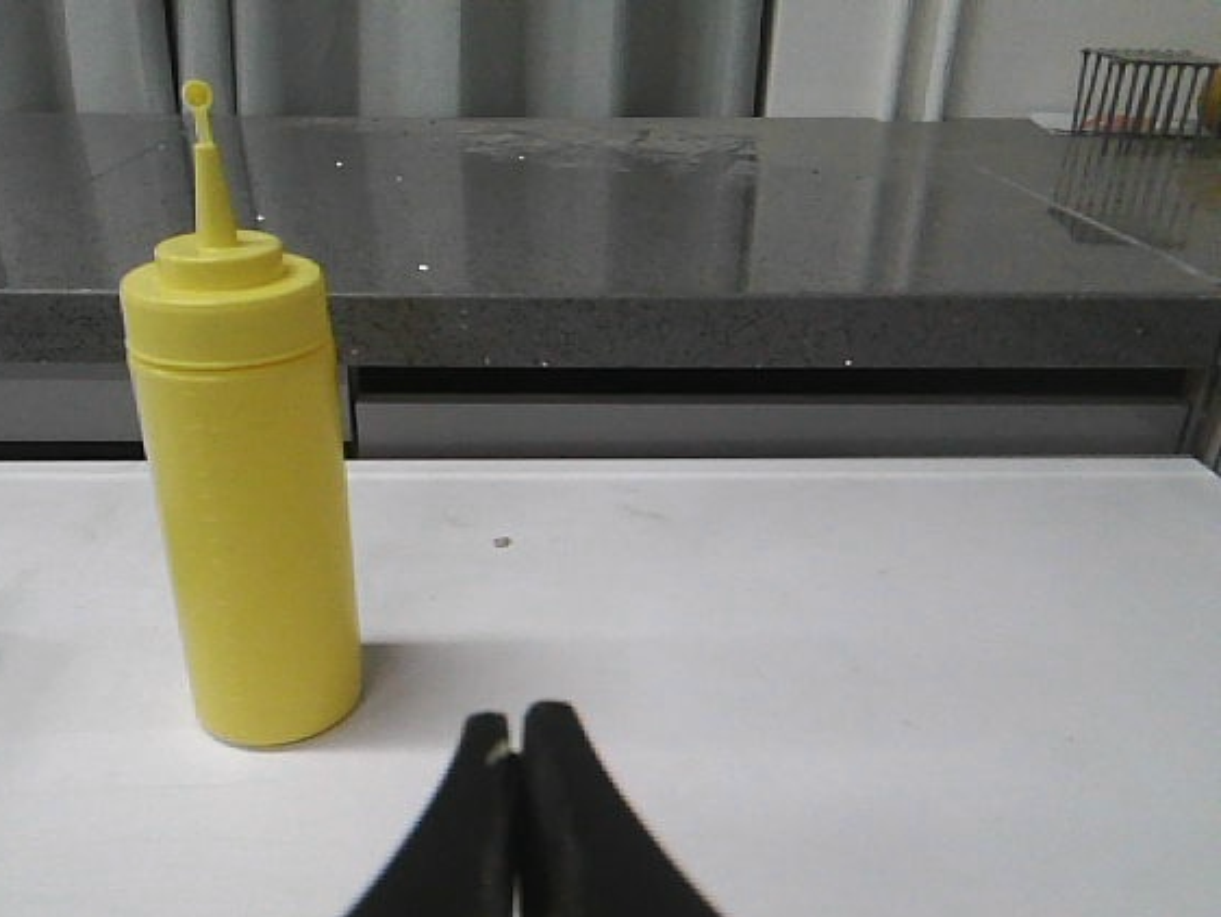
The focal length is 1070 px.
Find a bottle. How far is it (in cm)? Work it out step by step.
Location: (229, 335)
Endpoints: (142, 427), (338, 397)
Size in the image = √((338 − 142)² + (427 − 397)²) = 198 px
True size ≈ 6.0 cm
Depth = focal length × true size / size in the image = 1070 × 6.0 / 198 = 32.4 cm
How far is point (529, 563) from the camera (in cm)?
49.5
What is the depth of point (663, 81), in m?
1.120
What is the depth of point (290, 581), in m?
0.351
